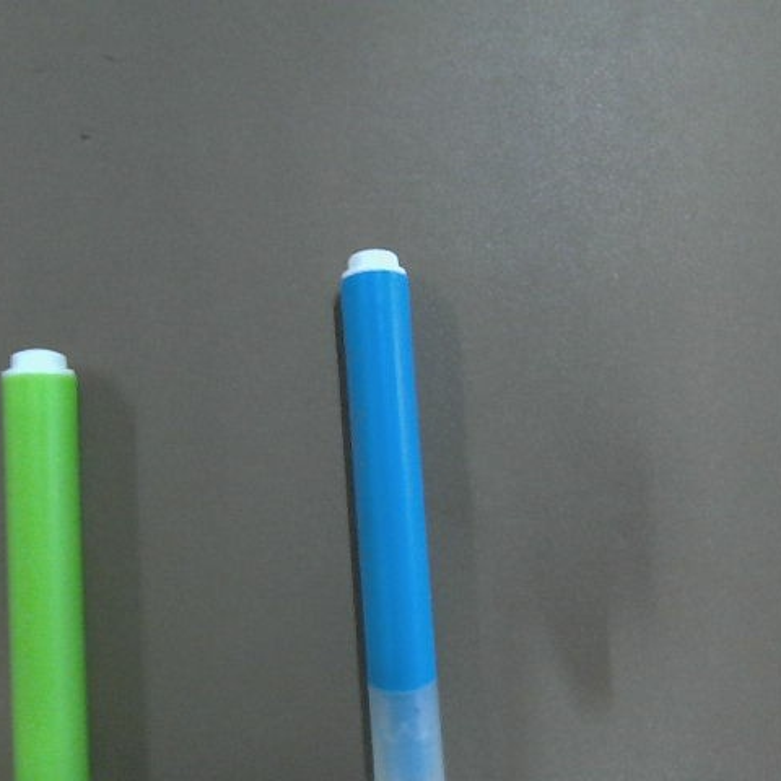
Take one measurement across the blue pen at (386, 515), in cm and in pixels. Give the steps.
Real span ~ 1.5 cm
Edge pixels: (356, 518), (423, 513)
Apparent span = sqrt((423 - 356)**2 + (518 - 513)**2) = 67 px
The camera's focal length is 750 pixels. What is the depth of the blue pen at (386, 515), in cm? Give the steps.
Distance from the camera = focal length * real span / apparent span = 750 * 1.5 / 67 = 16.8 cm
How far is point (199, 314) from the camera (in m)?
0.181
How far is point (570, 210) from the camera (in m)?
0.184
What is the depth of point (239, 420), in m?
0.179
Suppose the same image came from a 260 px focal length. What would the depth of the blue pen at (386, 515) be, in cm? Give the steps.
Distance from the camera = focal length * real span / apparent span = 260 * 1.5 / 67 = 5.8 cm
